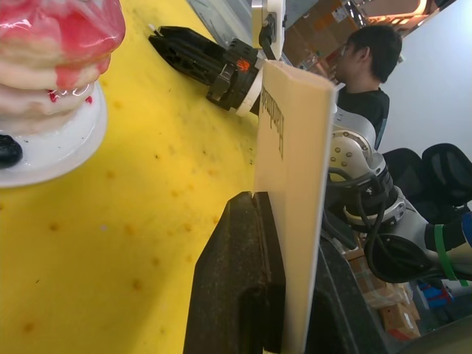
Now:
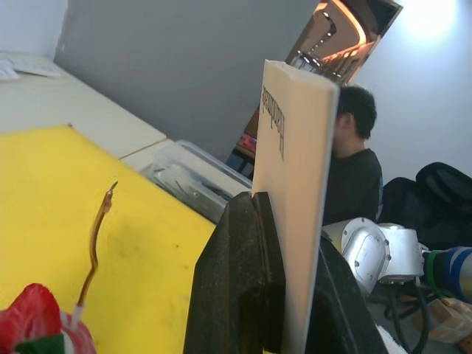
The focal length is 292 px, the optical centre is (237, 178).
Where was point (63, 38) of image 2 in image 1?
out of view
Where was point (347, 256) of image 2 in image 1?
[415, 101]
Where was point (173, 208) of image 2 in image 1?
hidden
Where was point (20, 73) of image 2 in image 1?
out of view
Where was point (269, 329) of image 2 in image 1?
on the gripper
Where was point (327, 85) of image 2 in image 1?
on the gripper
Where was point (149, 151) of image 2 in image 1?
out of view
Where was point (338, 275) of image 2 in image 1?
on the gripper
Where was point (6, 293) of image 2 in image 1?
out of view
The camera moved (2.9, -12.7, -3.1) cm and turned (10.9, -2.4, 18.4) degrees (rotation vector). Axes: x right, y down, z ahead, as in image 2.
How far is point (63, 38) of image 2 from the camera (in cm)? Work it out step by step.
In image 1: out of view, so can't triangulate
Estimated depth: about 82.2 cm
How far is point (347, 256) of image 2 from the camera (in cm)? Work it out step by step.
In image 1: (415, 101)
Lens distortion: small
With the camera's turn undone = (415, 101) rotated by (-10.9, 2.4, -18.4) degrees = (399, 104)
Parallax in y = 104 - 256 = -152 px
Pixels from centre = 104 - 178 = -74 px
Depth = (focal length * move down - pixels from centre * move ahead) / parallax = (292 * (-12.7) - (-74) * (-3.1)) / (-152) = (-3708.4 - 229.4) / (-152) = -3937.8 / (-152) = 25.9 cm
